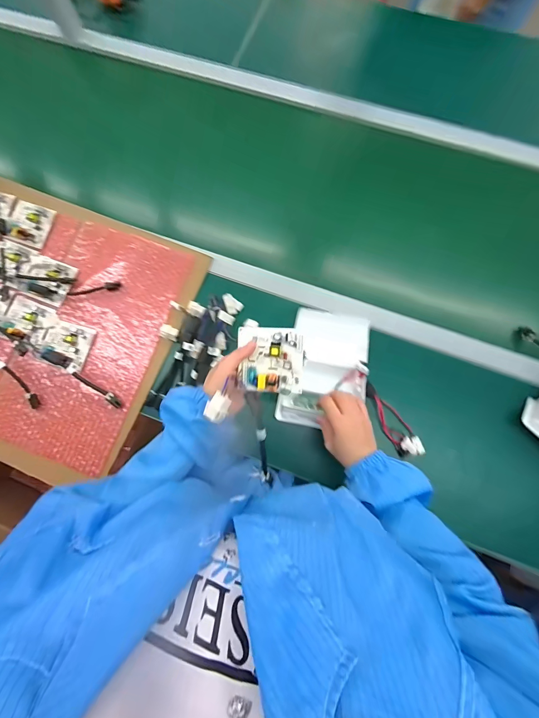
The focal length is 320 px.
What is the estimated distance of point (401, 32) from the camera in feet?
3.44

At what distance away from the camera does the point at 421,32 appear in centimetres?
103.6

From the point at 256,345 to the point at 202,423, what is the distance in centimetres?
12.1

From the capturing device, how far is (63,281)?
0.61 meters

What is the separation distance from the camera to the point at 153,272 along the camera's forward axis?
0.63 meters

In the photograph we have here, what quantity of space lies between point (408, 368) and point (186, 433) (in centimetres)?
58.5

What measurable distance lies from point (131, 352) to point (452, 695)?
59.0cm

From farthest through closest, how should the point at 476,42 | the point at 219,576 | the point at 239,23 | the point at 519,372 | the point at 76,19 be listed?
the point at 476,42 > the point at 239,23 > the point at 76,19 > the point at 519,372 > the point at 219,576

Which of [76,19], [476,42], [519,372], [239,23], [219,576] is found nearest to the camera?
[219,576]

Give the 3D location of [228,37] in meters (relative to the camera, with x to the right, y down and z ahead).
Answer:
(-0.116, -0.910, 0.904)

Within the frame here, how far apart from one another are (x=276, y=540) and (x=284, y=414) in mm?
291

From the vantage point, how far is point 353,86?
3.839 ft

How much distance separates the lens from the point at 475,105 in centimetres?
109.5

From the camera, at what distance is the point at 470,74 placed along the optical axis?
1057 millimetres

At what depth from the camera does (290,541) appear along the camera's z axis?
0.26 meters

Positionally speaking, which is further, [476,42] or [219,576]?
[476,42]

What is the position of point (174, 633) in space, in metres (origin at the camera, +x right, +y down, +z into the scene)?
(-0.060, 0.173, 0.202)

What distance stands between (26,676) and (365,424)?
1.328 ft

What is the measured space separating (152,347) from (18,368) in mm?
248

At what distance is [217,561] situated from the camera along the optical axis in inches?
9.98

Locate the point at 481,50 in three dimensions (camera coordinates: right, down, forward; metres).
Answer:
(0.667, -0.970, 1.005)

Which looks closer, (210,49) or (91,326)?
(91,326)

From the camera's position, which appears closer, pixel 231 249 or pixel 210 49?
pixel 210 49
